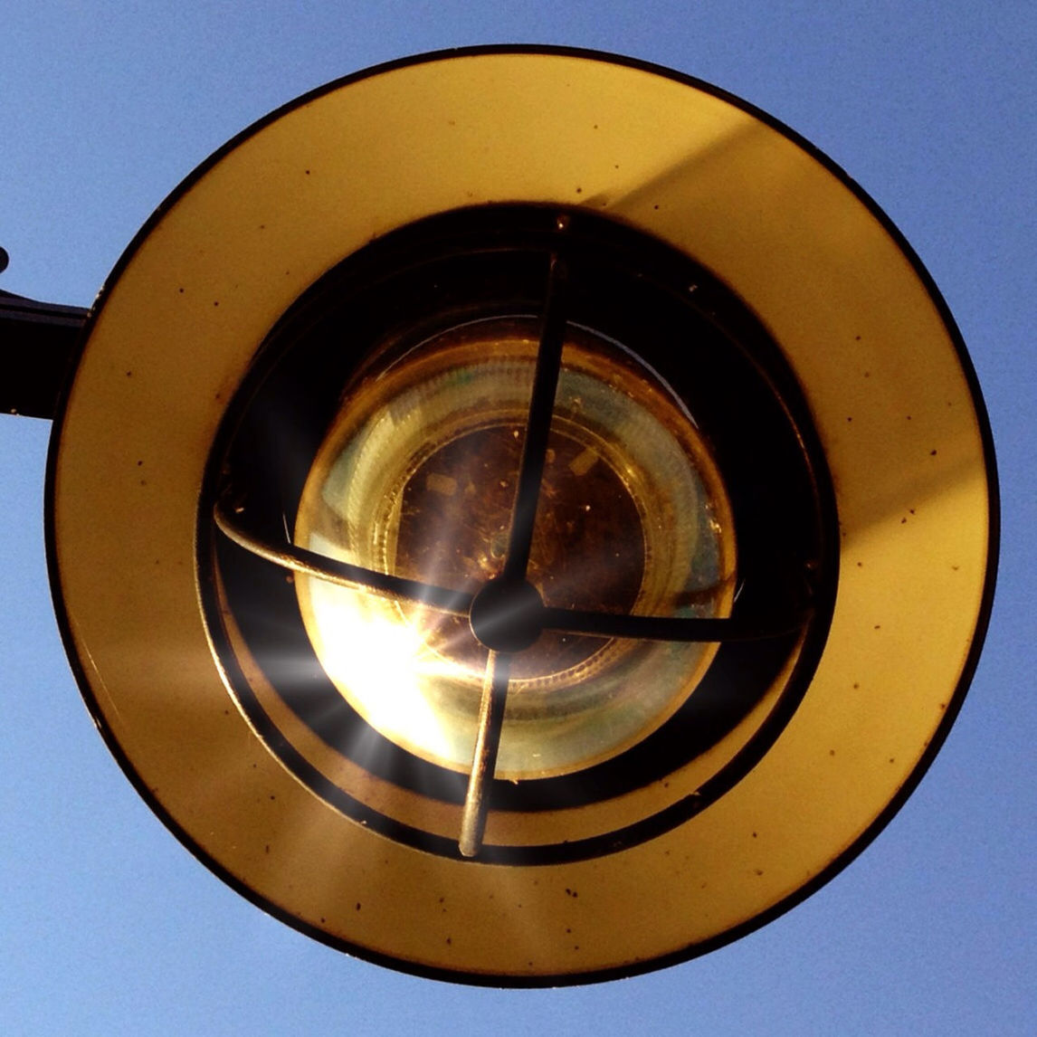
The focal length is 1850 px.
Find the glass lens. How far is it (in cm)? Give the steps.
Location: (457, 533)
Endpoints: (467, 325), (563, 773)
Size in the image = √((563 - 467)² + (773 - 325)²) = 458 px
True size ≈ 20.6 cm
Depth = focal length × true size / size in the image = 1850 × 20.6 / 458 = 83.2 cm
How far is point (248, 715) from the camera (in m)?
0.824
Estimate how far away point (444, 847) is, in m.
0.824
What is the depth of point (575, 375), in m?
0.836
